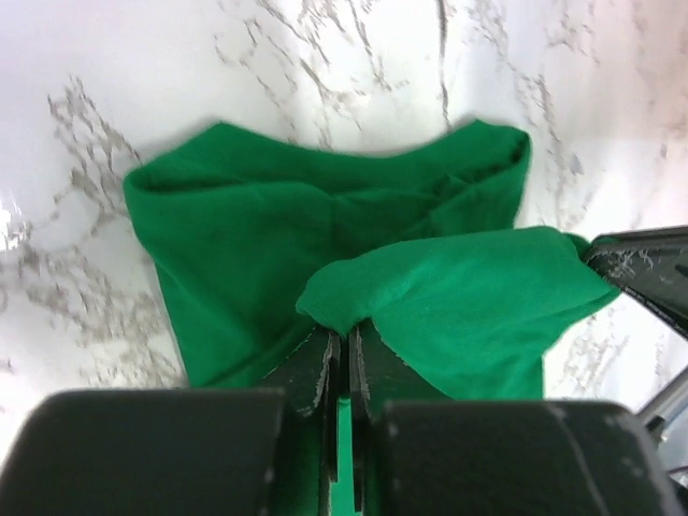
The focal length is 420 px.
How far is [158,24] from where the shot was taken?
0.134m

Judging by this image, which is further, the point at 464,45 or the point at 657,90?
the point at 657,90

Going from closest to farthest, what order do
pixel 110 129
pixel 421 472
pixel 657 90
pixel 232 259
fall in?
pixel 421 472, pixel 110 129, pixel 232 259, pixel 657 90

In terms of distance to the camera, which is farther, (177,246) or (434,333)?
(434,333)

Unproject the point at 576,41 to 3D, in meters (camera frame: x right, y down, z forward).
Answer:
(0.132, -0.127, 0.242)

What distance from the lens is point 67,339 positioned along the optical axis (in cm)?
15.0

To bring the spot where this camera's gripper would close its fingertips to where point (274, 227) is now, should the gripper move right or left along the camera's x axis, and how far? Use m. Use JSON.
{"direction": "left", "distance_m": 0.028}

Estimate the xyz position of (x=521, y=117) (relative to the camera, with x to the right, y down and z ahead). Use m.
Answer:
(0.098, -0.081, 0.239)

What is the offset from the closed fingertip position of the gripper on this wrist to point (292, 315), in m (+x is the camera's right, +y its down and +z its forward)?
(-0.023, 0.006, 0.035)

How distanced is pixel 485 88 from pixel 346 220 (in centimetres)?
10.7

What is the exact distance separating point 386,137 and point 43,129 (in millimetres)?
130

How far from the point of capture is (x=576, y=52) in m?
0.245

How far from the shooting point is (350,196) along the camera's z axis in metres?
0.180

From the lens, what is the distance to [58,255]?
0.460 ft

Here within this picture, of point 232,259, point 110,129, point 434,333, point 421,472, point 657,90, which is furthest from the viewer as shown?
point 657,90

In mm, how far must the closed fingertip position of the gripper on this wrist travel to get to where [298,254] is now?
39

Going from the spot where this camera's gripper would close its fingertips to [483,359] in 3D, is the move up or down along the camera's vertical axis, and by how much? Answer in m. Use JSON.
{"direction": "down", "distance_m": 0.031}

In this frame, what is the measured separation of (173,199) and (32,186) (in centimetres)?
4.2

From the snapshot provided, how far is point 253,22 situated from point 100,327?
0.124 metres

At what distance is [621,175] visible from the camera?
31.9 centimetres

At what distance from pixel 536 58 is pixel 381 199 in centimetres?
12.9

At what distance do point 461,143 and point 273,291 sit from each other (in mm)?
121

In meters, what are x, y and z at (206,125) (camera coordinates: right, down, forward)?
(-0.052, -0.049, 0.152)

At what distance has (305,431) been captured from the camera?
4.6 centimetres

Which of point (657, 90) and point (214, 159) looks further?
point (657, 90)

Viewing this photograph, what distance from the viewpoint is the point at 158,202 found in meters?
0.137

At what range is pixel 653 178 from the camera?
34.8cm
